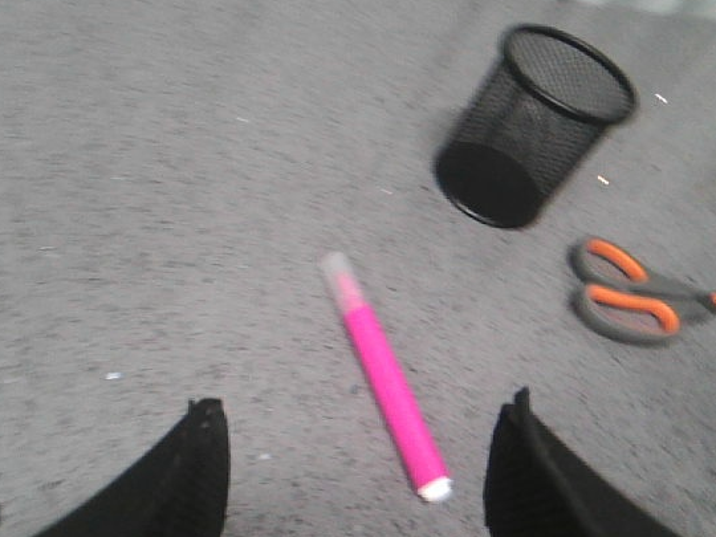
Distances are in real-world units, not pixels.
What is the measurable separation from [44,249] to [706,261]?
0.420 meters

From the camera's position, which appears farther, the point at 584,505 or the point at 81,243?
the point at 81,243

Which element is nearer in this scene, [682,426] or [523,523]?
[523,523]

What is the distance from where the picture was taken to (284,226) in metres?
0.355

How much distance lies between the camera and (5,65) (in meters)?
0.361

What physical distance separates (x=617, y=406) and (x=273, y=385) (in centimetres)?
18.6

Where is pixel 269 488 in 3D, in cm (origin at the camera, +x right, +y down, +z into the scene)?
(-3.5, 8.8, 26.5)

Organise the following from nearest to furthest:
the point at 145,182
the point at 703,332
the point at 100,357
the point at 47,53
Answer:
the point at 100,357, the point at 145,182, the point at 47,53, the point at 703,332

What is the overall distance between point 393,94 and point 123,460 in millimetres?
313

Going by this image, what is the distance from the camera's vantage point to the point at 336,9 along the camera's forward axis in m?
0.515

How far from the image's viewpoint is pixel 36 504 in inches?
9.26

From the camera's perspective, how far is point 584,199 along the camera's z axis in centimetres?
46.3

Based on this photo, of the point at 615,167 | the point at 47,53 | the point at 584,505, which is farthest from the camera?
the point at 615,167

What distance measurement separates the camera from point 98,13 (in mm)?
415

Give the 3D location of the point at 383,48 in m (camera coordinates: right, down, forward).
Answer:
(0.020, -0.170, 0.503)

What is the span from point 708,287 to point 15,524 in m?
0.422

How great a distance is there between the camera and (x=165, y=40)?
420mm

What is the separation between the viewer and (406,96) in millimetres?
472

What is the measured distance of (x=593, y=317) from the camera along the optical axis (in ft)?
1.231

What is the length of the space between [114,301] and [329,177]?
5.93 inches

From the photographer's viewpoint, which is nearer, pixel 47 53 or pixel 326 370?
pixel 326 370

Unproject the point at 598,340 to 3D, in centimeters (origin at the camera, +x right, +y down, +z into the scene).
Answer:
(13.9, 4.1, 37.7)

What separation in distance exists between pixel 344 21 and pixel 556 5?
27.0 centimetres
